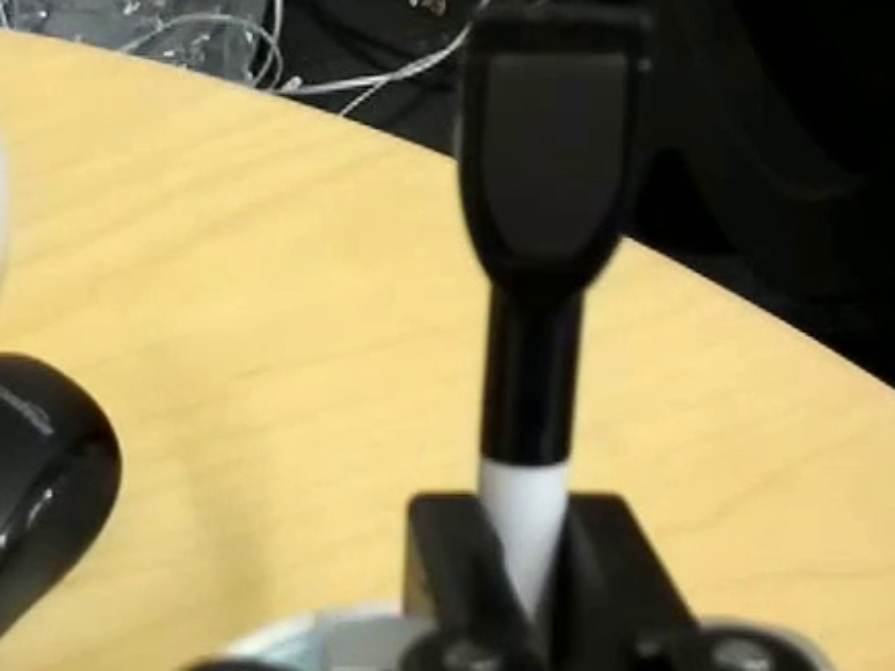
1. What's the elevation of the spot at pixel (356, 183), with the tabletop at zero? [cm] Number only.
0.0
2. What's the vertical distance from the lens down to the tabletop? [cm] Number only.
30.3
